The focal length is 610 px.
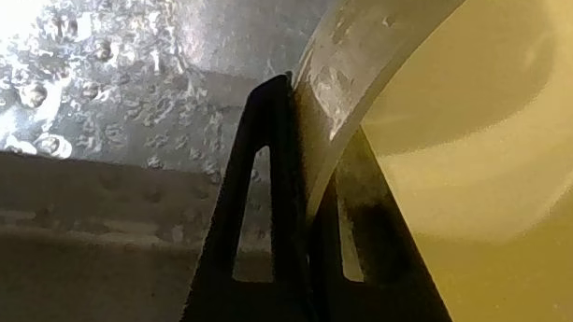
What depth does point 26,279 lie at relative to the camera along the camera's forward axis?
1.071 ft

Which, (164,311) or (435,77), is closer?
(435,77)

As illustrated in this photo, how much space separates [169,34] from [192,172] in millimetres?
92

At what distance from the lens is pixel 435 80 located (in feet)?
0.537

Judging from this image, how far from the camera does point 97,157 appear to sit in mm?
347

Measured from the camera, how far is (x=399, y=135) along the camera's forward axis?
6.68 inches

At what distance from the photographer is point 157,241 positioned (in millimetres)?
381

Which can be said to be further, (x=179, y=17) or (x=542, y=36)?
(x=179, y=17)

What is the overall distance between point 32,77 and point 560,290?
10.28 inches

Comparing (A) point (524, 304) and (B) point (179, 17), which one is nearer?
(A) point (524, 304)

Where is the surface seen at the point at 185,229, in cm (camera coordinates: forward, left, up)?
(39.1, 6.5, -4.3)

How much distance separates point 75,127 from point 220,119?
0.276ft

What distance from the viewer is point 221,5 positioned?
0.322 m

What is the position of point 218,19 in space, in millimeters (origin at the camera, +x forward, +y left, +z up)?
(326, 37, 78)

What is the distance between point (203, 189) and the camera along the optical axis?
0.384 metres

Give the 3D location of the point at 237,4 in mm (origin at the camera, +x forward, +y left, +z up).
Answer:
(325, 26, 86)

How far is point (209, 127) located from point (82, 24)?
0.098 meters

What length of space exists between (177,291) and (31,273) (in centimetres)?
8.3

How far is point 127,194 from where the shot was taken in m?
0.367

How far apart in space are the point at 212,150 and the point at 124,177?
56mm

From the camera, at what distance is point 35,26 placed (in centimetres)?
29.5
